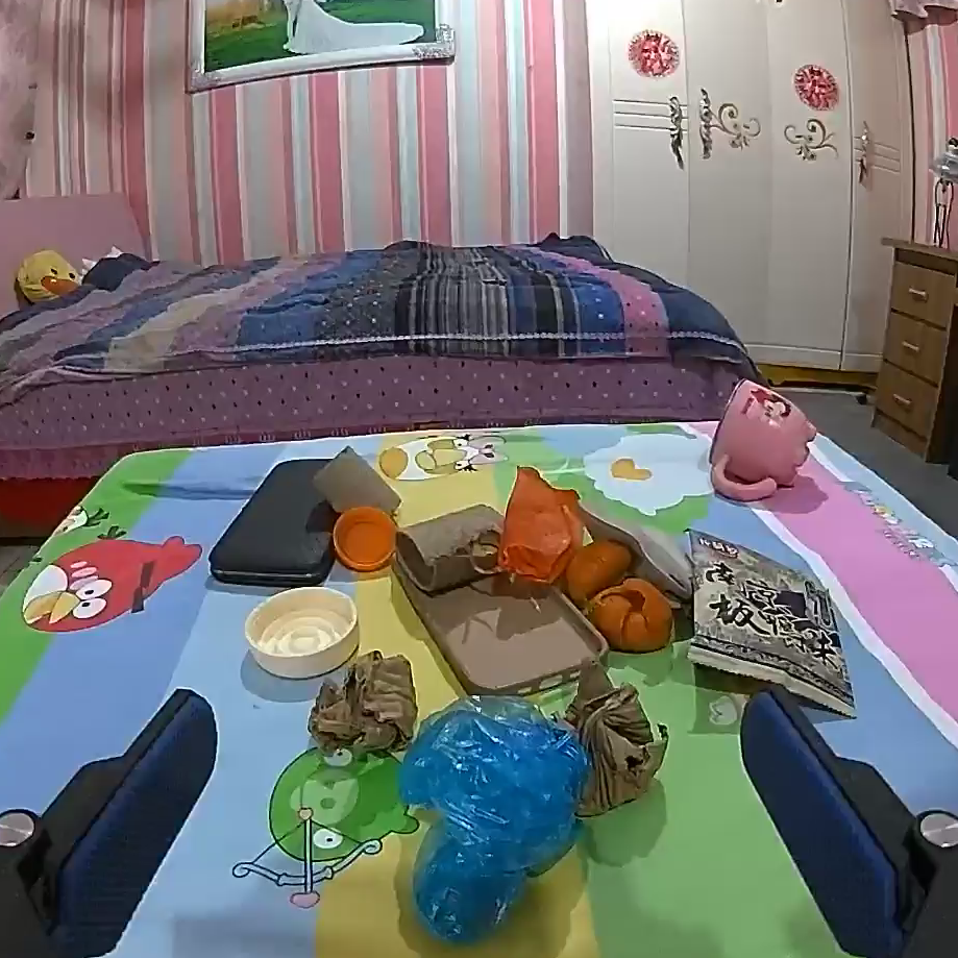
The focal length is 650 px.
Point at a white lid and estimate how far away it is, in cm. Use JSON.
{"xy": [300, 630], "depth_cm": 33.2}
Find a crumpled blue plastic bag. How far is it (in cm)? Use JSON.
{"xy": [491, 812], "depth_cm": 19.1}
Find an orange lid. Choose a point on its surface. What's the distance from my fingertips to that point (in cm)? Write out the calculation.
Where the fingertips would meet: at (473, 683), depth ≈ 13.1 cm
Orange lid: at (363, 536), depth ≈ 40.5 cm
Forward = object depth - fingertip depth = 40.5 - 13.1 = 27.4 cm
Right of the fingertips ≈ -7.0 cm
Down from the fingertips ≈ -2.2 cm
Straight-line distance = √(forward² + right² + down²) = √(27.4² + (-7.0)² + (-2.2)²) = 28.4 cm
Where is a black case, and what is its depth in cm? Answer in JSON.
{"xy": [279, 520], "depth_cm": 42.7}
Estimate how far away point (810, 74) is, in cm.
201.0
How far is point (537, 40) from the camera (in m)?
2.481
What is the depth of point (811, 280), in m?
2.419
